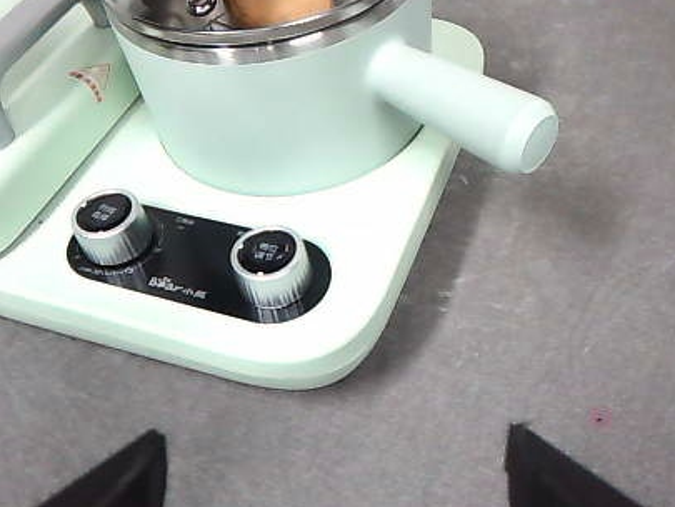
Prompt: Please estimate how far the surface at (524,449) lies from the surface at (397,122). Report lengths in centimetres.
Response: About 27.3 cm.

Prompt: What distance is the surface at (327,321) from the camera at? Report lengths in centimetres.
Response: About 32.1 cm.

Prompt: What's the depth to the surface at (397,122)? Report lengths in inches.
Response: About 14.4 in.

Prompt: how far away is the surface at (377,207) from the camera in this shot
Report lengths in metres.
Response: About 0.362 m.

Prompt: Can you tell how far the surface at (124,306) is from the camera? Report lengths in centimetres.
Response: About 34.0 cm.

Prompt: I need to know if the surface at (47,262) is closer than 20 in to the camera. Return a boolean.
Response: True

